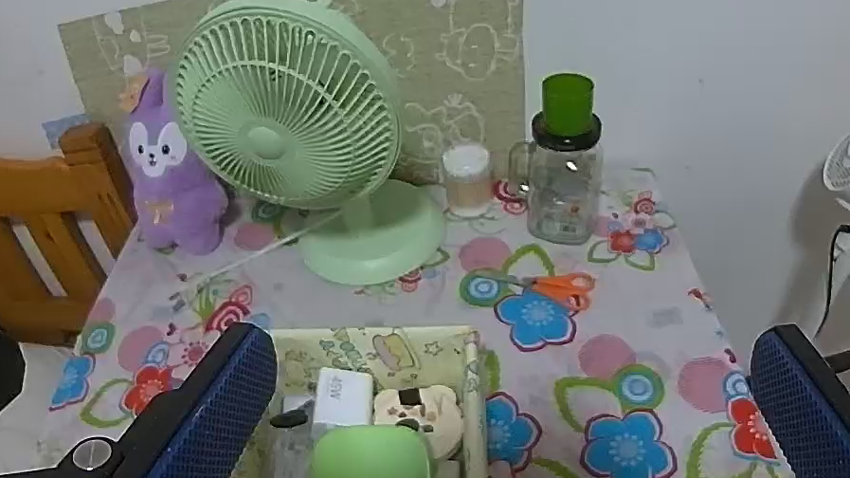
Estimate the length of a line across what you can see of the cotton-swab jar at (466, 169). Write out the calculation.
True span ≈ 9.0 cm
Endpoints: (464, 144), (470, 217)
Span in the image = √((470 - 464)² + (217 - 144)²) = 73 px
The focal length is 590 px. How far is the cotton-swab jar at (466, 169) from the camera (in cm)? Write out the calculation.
Distance from the camera = focal length × true span / span in the image = 590 × 9.0 / 73 = 72.7 cm
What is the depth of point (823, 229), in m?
0.917
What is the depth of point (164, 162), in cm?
59.6
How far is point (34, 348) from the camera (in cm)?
56.8
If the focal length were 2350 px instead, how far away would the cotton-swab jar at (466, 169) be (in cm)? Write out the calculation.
Distance from the camera = focal length × true span / span in the image = 2350 × 9.0 / 73 = 289.7 cm
